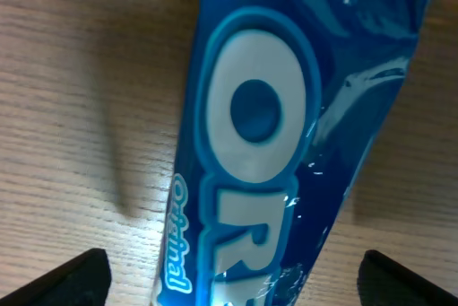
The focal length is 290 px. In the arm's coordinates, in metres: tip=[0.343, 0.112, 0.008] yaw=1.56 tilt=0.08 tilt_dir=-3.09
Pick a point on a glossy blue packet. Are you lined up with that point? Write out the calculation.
Glossy blue packet: pixel (256, 135)
Where the gripper would land: (229, 228)
Offset right in the image ≈ 0.006 m
Offset up in the image ≈ 0.050 m
Image right, in the arm's axes = (cos(yaw), sin(yaw)) = (cos(1.56), sin(1.56)) = (0.011, 1.000)
Image up, in the arm's axes = (-sin(yaw), cos(yaw)) = (-1.000, 0.011)
Move = offset right × image right + offset up × image up = 0.006 × (0.011, 1.000) + 0.050 × (-1.000, 0.011) = (-0.050, 0.007) m
New position = tip + move = (0.343, 0.112) + (-0.050, 0.007) = (0.293, 0.119) m
Length of the move = √((-0.050)² + 0.007²) = 0.050 m
Lined up (within 0.02 m)? 0.050 ≥ 0.02, so no
